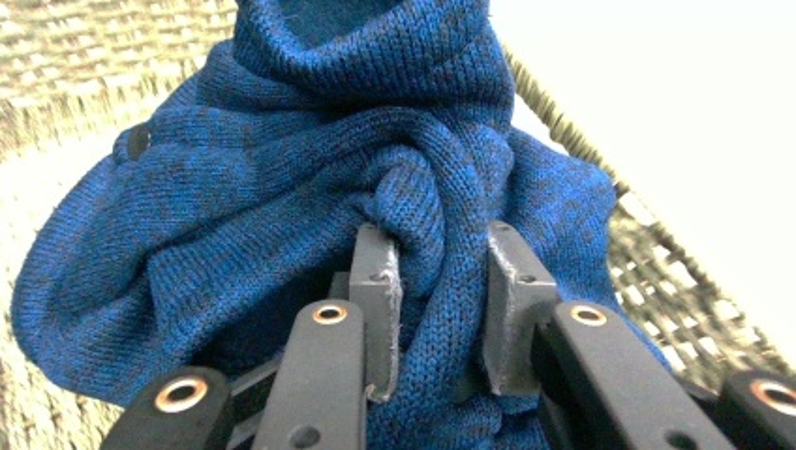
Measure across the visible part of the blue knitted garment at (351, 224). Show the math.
True size ≈ 18.8 cm
Edges: (47, 224), (605, 224)
Size in the image = 605 − 47 = 558 px
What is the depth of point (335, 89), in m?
0.098
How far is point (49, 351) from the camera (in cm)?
11.0
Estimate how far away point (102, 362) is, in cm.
10.5
